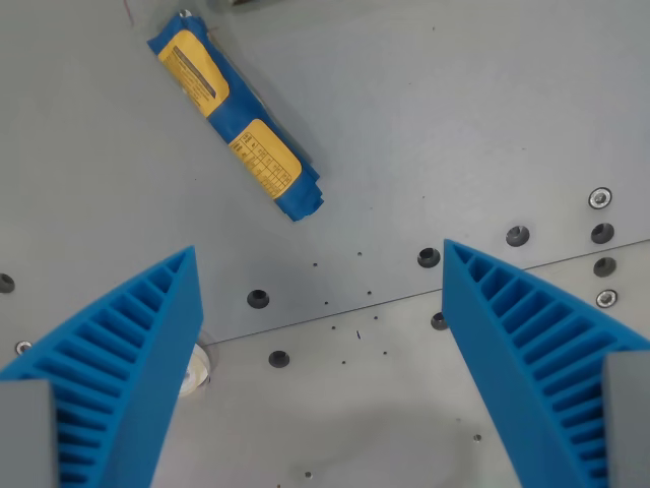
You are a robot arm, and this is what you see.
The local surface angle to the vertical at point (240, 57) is 90 deg.
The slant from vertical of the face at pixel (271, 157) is 64 deg.
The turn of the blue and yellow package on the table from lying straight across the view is 53 deg.
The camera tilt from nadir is 25 deg.
